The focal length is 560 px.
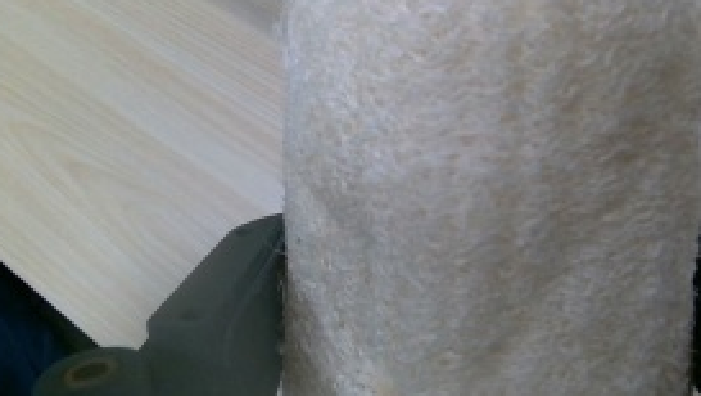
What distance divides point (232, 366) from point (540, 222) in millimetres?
41

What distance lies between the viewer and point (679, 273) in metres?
0.067

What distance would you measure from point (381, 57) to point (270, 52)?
157mm

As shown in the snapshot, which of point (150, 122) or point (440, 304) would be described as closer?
point (440, 304)

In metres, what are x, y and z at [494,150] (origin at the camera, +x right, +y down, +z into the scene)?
(0.016, -0.005, 0.060)

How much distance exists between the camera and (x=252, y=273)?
0.083 metres

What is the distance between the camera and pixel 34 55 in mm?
277

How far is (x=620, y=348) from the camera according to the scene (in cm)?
6.6

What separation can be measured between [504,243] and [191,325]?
3.9cm

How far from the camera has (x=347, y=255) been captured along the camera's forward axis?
7.1cm

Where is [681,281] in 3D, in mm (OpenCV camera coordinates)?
(43, 11, 67)

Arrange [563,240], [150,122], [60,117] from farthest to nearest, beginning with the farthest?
1. [60,117]
2. [150,122]
3. [563,240]

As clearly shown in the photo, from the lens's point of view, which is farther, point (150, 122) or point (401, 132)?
point (150, 122)

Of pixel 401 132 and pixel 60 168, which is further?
pixel 60 168

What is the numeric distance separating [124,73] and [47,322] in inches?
8.58

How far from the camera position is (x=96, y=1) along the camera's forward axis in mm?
253

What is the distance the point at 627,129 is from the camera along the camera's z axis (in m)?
0.060

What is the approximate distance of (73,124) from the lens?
270 mm

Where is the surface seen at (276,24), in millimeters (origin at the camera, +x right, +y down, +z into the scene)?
(-26, -62, 208)

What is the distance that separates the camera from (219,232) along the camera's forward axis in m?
0.235

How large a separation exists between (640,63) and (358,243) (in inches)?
1.53

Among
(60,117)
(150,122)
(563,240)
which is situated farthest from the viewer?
(60,117)
